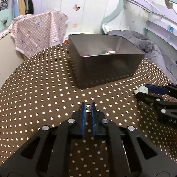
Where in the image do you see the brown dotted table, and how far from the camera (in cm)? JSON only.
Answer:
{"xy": [33, 95], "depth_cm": 12.5}

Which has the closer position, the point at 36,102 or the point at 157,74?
the point at 36,102

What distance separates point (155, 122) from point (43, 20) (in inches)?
37.82

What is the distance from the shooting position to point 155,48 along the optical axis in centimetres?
64.0

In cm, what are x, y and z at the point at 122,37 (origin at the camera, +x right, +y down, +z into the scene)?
(9.0, -13.4, 18.0)

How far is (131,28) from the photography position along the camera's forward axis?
1.299 m

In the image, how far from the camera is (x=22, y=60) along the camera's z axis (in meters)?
0.743

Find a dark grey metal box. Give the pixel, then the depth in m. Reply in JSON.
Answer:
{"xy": [105, 65], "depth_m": 0.117}

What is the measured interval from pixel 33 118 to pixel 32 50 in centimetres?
90.6

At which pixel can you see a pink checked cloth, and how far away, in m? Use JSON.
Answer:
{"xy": [40, 30], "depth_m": 0.561}

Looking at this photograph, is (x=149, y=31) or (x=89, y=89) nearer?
(x=89, y=89)

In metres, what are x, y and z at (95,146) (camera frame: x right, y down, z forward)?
(0.009, 0.077, 0.092)

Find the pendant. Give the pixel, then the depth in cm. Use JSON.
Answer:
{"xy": [142, 89], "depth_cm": 14.5}

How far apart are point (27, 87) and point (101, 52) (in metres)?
0.194

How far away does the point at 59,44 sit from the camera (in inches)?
9.65

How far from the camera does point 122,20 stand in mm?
1159

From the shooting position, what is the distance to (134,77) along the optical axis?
0.609 feet

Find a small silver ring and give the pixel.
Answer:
(88, 108)

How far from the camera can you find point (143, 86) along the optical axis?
15.0 centimetres

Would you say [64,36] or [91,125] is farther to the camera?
[64,36]

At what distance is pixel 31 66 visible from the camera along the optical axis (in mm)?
168

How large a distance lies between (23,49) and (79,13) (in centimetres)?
108.5
